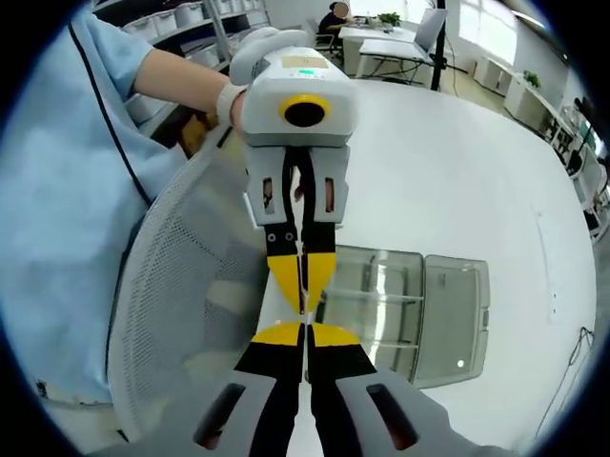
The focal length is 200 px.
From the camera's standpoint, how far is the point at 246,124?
0.354 feet

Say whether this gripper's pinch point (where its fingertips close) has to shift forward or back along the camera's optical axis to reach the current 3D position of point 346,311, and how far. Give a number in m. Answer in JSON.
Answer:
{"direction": "forward", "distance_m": 0.111}

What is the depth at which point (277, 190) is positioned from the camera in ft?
0.45

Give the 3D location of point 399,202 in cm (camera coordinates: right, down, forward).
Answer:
(14.9, -4.9, 29.3)

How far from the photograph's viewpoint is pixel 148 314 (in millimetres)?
166

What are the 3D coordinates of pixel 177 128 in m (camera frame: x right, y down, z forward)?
(-0.934, -0.767, 1.109)

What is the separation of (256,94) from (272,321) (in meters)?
0.25

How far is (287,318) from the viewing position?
0.800 feet

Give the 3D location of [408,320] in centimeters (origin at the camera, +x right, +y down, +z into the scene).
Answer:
(12.7, 10.8, 20.9)

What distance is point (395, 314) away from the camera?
0.22 meters

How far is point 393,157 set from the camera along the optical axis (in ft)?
1.10

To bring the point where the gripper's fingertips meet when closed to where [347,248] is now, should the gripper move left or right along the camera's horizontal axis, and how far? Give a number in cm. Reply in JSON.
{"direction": "right", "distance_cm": 4.4}

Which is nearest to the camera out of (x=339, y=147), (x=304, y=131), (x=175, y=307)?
(x=304, y=131)

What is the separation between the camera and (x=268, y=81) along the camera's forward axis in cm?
7.8

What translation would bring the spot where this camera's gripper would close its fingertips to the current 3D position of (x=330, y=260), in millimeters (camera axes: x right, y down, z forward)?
(13, -43, 13)

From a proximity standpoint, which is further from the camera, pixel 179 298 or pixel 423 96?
pixel 423 96

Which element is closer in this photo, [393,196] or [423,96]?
[393,196]

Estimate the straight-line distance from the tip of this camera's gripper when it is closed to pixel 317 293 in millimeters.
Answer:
23

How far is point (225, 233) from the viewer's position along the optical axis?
0.27 meters

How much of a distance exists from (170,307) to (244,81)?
251mm

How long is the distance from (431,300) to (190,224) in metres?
0.30

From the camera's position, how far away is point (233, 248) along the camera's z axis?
28.4 centimetres

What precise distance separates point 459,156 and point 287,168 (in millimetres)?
405

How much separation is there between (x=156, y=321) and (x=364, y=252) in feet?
0.87

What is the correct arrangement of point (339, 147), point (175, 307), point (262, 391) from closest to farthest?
point (262, 391), point (339, 147), point (175, 307)

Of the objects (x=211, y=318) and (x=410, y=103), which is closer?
(x=211, y=318)

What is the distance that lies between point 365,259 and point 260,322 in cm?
16.2
